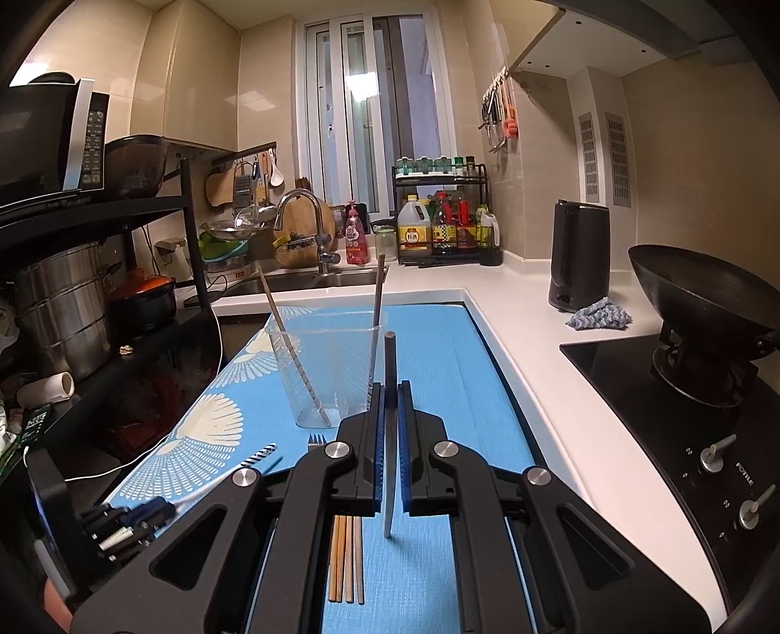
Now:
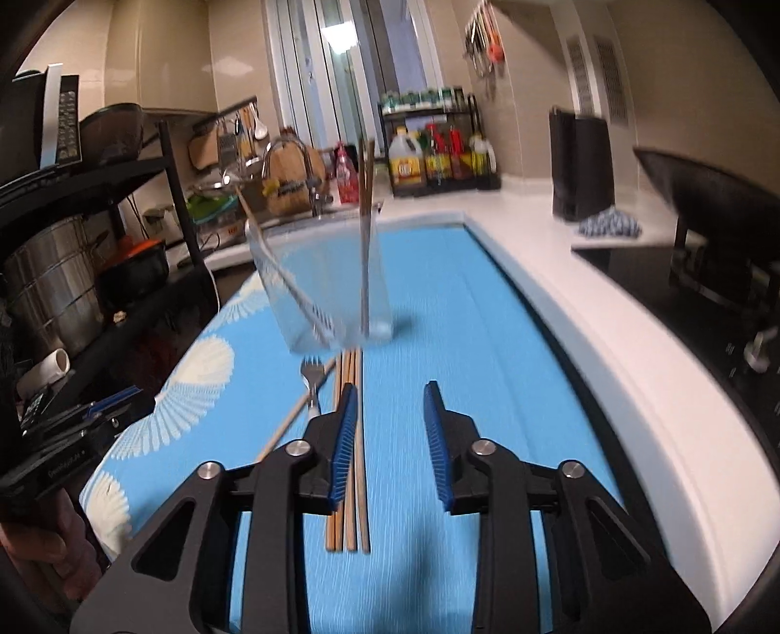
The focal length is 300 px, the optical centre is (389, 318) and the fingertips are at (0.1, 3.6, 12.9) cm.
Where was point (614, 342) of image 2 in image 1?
[580, 447]
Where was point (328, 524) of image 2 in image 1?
[331, 580]
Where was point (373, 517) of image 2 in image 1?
[368, 578]
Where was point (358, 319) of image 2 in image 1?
[363, 395]
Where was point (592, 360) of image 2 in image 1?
[558, 460]
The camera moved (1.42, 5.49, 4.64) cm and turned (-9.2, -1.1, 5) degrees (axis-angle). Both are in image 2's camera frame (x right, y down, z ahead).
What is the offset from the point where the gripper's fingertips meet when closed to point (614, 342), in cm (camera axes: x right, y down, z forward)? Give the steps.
Match in image 1: (580, 447)
Lens distortion: too large to triangulate
Depth by eye ≈ 20.6 cm
Right of the camera ≈ 19.6 cm
Down from the camera ≈ 2.0 cm
From the fingertips = (right, down, depth) − fingertips = (19.6, 2.0, 20.6) − (0.1, 3.6, 12.9) = (19.5, -1.6, 7.7) cm
If I closed now, would that point be between the fingertips? no
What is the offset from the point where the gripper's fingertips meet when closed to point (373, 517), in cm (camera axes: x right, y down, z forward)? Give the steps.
Match in image 1: (368, 578)
Lens distortion: too large to triangulate
Depth by eye ≈ 17.9 cm
Right of the camera ≈ -1.1 cm
Down from the camera ≈ 14.1 cm
From the fingertips = (right, down, depth) − fingertips = (-1.1, 14.1, 17.9) − (0.1, 3.6, 12.9) = (-1.2, 10.5, 5.0) cm
If I closed now, would that point be between the fingertips? no
